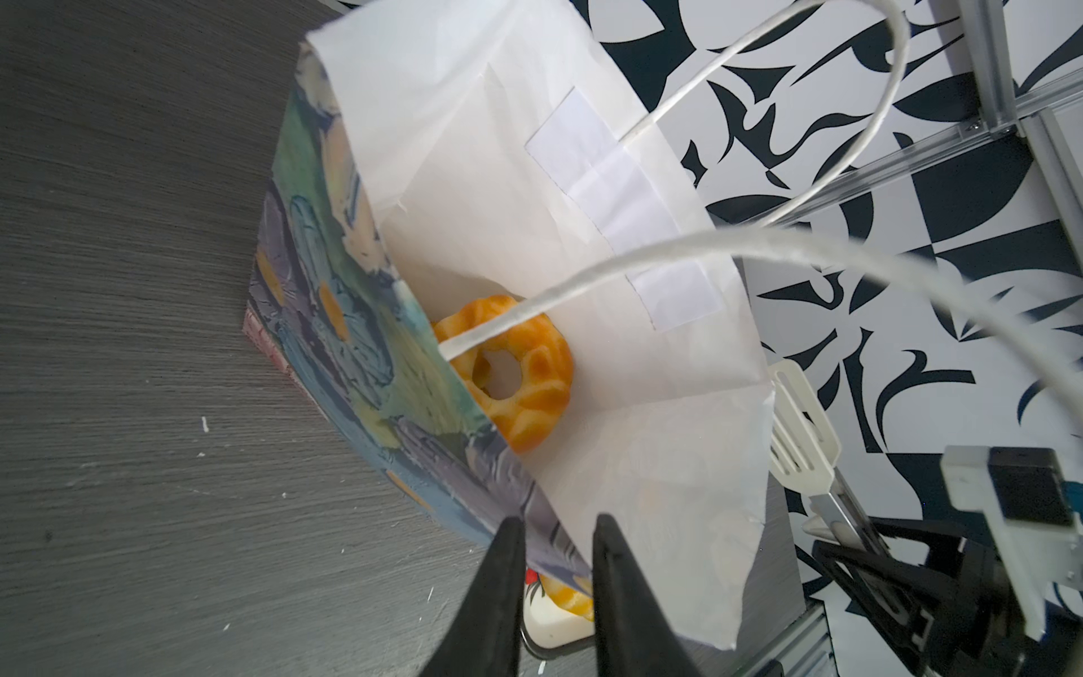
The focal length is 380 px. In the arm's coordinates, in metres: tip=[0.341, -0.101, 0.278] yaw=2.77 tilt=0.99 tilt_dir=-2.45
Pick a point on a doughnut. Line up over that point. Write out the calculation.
Doughnut: pixel (524, 414)
Where the gripper would land: (548, 544)
Error right in the image: about 0.079 m (as if seen from straight overhead; perspective puts the point's pixel left of the landing spot)
Error up in the image: about 0.051 m
Image right, in the arm's axes = (cos(yaw), sin(yaw)) = (cos(2.77), sin(2.77)) = (-0.932, 0.363)
Image up, in the arm's axes = (-sin(yaw), cos(yaw)) = (-0.363, -0.932)
Move = error right * image right + error up * image up = 0.079 * (-0.932, 0.363) + 0.051 * (-0.363, -0.932) = (-0.092, -0.019) m
Goal = tip + move = (0.341, -0.101) + (-0.092, -0.019) = (0.249, -0.120) m
Distance to move = sqrt((-0.092)^2 + (-0.019)^2) = 0.094 m
Already lined up (within 0.02 m)? 0.094 >= 0.02, so no
